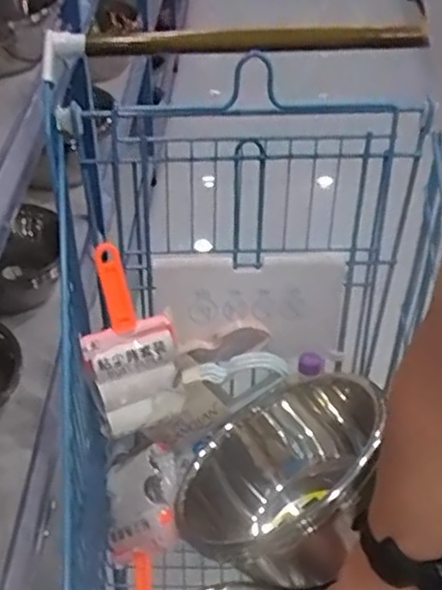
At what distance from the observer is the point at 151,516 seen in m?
0.792

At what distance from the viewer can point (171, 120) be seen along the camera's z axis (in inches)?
32.37

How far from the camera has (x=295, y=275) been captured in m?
0.900

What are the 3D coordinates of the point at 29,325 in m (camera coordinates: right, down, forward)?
(-0.317, 0.050, 1.102)

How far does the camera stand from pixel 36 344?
1.098m

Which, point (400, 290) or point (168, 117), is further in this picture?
point (400, 290)

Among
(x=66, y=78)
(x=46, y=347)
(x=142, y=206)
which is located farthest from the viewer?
(x=46, y=347)

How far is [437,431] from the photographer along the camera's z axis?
0.428m

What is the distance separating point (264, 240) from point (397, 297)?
7.93 inches

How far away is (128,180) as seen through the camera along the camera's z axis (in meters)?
0.852

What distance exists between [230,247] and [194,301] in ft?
0.274

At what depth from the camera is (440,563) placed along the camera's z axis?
496mm

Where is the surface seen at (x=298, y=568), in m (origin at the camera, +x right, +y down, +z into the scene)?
(0.083, 0.290, 0.687)

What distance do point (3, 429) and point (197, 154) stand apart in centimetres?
46.0

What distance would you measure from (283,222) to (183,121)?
0.578ft

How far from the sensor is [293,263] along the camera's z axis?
897 mm

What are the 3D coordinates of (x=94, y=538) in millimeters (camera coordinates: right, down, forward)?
(-163, 314, 830)

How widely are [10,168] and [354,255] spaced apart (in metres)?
0.440

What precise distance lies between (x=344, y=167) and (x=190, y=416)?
36.4 centimetres

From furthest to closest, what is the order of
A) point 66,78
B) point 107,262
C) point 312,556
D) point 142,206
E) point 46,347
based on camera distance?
point 46,347 > point 66,78 > point 142,206 > point 107,262 > point 312,556

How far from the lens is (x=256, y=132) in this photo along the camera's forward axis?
834 millimetres

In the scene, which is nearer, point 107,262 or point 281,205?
point 107,262

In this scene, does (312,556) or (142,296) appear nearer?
(312,556)
